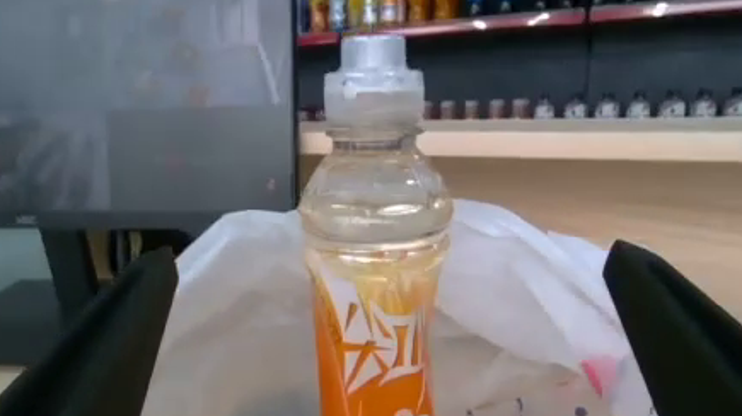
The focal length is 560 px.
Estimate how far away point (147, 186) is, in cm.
48.2
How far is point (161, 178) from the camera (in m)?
0.48
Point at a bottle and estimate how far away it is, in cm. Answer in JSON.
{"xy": [377, 202], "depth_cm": 21.5}
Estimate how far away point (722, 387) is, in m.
0.08
